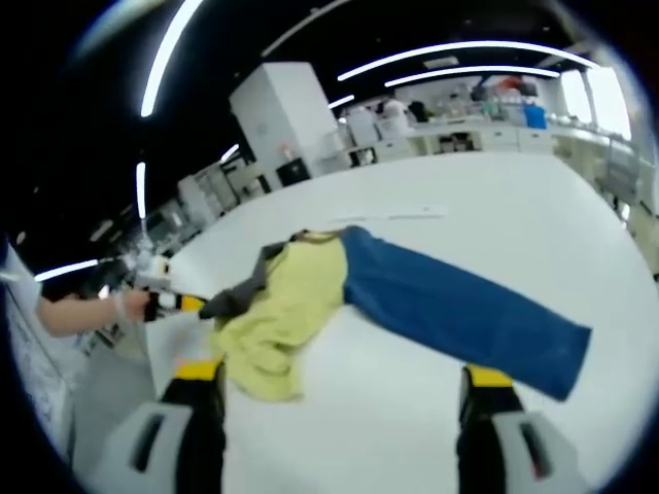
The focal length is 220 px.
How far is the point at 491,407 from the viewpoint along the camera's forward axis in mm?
56

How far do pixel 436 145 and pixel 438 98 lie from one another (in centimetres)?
254.2

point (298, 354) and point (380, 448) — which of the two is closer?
point (380, 448)

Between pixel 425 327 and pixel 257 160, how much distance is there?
3523 mm

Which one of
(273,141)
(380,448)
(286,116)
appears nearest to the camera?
(380,448)

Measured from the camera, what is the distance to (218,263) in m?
0.663

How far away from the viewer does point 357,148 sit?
89.80 inches

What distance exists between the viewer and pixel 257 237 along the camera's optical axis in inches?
27.77

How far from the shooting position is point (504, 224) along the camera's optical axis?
0.285 metres

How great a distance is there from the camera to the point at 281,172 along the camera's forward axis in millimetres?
2638

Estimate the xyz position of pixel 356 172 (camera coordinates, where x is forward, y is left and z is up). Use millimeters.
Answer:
(999, -90, 458)

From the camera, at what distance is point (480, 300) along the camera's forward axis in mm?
205

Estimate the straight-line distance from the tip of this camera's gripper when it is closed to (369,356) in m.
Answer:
0.094

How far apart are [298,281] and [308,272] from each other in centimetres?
2.6

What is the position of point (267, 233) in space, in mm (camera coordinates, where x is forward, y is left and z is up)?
(705, 244, 108)

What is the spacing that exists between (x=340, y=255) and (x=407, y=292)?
0.527ft

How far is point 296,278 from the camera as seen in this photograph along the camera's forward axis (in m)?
0.368

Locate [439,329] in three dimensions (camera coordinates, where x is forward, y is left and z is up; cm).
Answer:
(20.1, -10.4, -6.8)

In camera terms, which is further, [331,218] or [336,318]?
[331,218]

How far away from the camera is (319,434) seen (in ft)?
0.501

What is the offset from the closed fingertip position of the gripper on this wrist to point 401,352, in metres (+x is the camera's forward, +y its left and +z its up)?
(0.072, -0.052, -0.033)

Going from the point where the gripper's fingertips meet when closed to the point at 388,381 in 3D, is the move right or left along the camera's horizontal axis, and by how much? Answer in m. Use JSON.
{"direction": "right", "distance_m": 0.036}

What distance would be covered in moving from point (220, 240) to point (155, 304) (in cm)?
70.2

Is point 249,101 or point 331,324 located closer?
point 331,324

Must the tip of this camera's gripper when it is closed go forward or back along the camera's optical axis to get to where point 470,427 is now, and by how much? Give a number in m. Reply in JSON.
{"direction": "back", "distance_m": 0.074}

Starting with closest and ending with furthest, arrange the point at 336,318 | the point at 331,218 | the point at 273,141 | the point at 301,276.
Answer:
the point at 336,318 < the point at 301,276 < the point at 331,218 < the point at 273,141

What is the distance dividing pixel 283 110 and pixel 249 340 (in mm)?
2944
